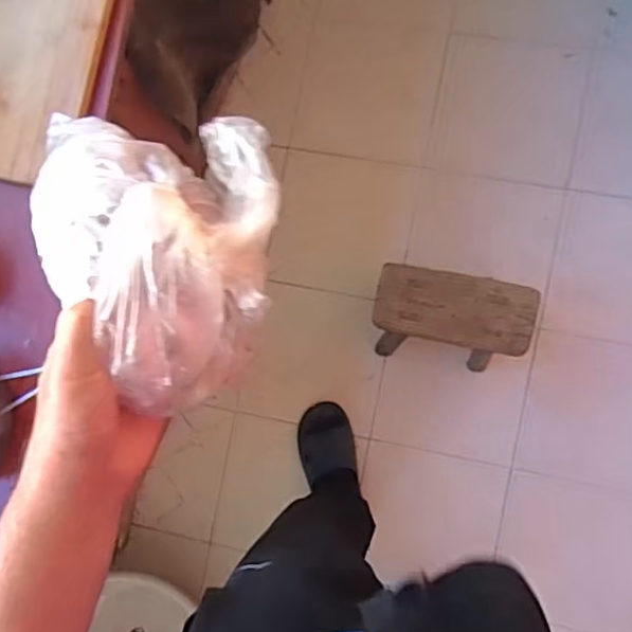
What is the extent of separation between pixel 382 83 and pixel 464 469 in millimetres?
873

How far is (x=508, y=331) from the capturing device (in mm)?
1189

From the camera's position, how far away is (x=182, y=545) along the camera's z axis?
1.414 metres

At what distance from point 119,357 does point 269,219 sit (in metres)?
0.117

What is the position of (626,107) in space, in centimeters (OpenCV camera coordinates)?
(67.6, -45.6, 155.4)

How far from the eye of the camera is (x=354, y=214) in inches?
57.94

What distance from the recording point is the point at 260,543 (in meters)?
0.806

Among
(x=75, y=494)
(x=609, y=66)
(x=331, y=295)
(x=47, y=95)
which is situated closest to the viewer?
(x=75, y=494)

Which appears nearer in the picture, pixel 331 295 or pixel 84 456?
pixel 84 456

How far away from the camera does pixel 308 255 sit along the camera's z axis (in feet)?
4.704

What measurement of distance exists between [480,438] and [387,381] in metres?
0.231

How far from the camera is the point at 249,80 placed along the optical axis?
1.499 m

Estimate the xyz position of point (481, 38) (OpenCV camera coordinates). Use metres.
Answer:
(0.353, -0.604, 1.516)

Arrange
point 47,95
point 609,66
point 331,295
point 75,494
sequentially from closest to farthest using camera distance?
point 75,494
point 47,95
point 331,295
point 609,66

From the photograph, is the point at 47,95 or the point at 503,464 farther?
the point at 503,464

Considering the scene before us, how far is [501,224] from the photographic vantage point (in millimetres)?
1486

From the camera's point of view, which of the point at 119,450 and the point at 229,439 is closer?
the point at 119,450

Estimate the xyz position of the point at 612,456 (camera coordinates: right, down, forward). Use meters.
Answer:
(0.604, 0.295, 1.410)

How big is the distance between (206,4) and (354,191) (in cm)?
49.2

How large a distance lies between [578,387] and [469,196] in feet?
1.536

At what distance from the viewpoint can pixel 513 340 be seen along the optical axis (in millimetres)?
1183

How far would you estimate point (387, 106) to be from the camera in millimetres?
1518

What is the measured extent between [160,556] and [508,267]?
0.995 metres
